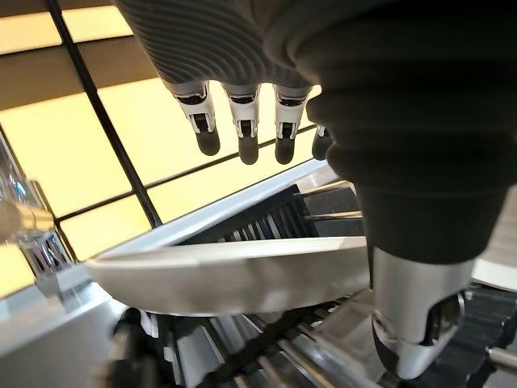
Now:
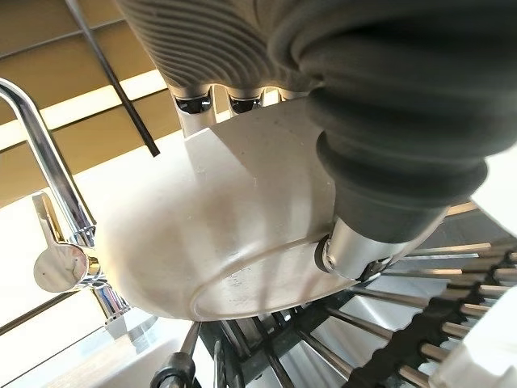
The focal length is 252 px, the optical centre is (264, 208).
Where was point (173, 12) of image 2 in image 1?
on the gripper
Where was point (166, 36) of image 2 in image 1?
on the gripper
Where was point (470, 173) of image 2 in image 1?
on the gripper
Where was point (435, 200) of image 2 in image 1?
on the gripper
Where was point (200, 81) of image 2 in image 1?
on the gripper
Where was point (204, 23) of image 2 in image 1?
on the gripper
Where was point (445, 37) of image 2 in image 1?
on the gripper
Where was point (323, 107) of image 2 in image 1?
on the gripper
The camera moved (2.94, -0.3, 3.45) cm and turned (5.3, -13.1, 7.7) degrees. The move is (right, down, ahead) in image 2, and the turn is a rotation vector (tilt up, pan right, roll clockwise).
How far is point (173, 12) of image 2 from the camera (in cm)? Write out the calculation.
In image 1: it moves with the camera, so can't triangulate
Estimated depth ≈ 6.8 cm
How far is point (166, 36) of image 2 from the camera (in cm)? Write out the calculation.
In image 1: it moves with the camera, so can't triangulate
Estimated depth ≈ 7.7 cm
